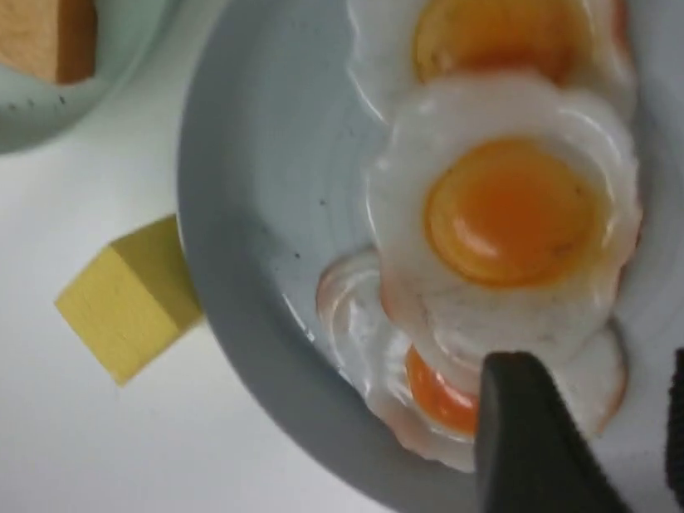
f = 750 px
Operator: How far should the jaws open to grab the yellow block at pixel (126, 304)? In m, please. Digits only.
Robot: 0.04
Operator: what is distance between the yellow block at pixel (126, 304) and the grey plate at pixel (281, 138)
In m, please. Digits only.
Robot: 0.07
